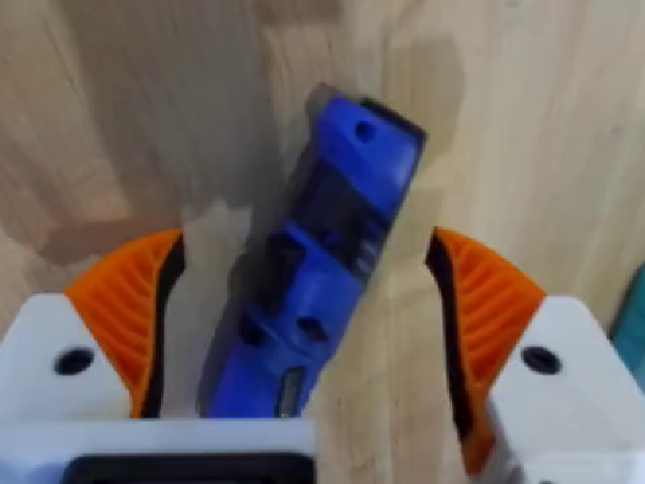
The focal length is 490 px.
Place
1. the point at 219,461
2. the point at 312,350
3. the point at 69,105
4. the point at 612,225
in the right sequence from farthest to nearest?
1. the point at 612,225
2. the point at 312,350
3. the point at 69,105
4. the point at 219,461

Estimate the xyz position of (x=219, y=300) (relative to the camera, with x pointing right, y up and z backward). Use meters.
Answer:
(-0.047, -0.027, -0.224)

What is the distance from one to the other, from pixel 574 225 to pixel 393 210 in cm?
15.2

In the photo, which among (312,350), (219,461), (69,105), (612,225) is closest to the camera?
(219,461)

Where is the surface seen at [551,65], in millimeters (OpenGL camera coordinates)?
(100, 78, -221)

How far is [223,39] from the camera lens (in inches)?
6.40

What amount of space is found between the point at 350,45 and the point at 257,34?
3.5 centimetres

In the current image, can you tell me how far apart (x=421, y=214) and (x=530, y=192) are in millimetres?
64

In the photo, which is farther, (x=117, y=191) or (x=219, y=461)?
(x=117, y=191)

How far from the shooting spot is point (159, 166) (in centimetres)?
17.8

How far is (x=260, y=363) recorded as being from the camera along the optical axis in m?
0.212

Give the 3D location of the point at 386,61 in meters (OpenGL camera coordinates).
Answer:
(0.024, 0.070, -0.190)

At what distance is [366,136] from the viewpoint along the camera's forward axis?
0.171 metres

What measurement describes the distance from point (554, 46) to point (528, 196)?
0.255 ft

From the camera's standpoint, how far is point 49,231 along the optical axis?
0.578 feet

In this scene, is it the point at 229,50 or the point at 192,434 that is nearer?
the point at 192,434

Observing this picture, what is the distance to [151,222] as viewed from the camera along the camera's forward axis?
0.189 meters

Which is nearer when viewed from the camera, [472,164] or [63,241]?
[63,241]

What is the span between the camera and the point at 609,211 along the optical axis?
296mm

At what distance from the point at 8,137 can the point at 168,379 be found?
0.135 metres

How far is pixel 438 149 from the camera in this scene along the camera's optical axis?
22.4 cm

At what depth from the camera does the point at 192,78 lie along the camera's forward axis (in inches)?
6.53

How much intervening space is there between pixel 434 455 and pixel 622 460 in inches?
11.86
